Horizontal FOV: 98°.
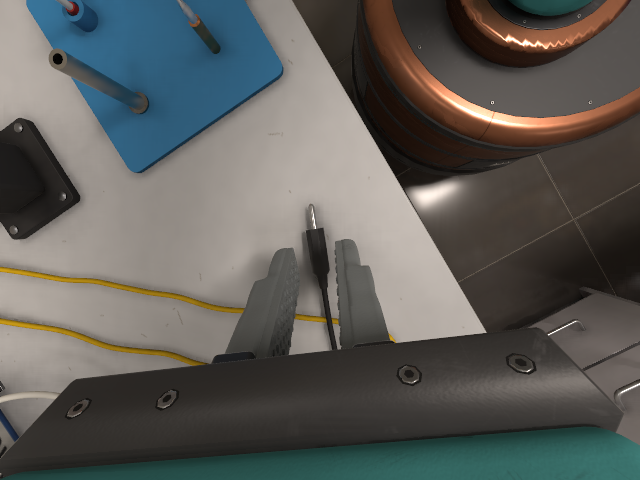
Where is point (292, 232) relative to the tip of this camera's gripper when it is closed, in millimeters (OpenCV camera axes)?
(-16, -16, 31)

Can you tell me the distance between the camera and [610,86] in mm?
446

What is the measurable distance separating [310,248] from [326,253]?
0.034ft

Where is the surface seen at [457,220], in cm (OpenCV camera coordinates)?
(44.4, -6.3, 90.8)

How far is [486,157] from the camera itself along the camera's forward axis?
1.928 feet

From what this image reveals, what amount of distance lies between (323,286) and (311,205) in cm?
5.1

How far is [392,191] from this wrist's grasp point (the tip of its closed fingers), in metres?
0.07

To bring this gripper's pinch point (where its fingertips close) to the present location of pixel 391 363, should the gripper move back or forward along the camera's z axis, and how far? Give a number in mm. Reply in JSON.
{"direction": "back", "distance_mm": 94}

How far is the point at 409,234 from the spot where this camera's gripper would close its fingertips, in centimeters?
6.5

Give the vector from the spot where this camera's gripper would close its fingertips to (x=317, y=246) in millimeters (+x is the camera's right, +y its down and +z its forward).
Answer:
(0, -7, 20)

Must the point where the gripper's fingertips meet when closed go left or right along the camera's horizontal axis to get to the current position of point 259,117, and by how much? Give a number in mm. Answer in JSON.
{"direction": "left", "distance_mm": 37}

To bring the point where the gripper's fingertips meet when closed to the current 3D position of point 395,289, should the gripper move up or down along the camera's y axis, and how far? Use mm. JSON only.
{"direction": "down", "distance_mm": 21}

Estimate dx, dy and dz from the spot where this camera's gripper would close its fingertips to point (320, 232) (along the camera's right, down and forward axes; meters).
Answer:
(0.002, -0.015, 0.020)

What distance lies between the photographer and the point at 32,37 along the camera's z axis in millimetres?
185

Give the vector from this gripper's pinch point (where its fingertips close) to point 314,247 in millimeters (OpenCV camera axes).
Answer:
(-2, -6, 20)

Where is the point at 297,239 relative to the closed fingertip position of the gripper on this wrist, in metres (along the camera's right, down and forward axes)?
(-0.013, -0.011, 0.031)

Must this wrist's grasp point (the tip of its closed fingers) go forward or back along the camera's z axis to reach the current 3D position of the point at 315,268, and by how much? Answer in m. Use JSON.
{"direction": "forward", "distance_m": 0.021}

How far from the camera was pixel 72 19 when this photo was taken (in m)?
0.17

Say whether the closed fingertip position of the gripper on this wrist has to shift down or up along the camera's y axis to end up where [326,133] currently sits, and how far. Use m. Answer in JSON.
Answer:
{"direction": "up", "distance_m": 0.078}
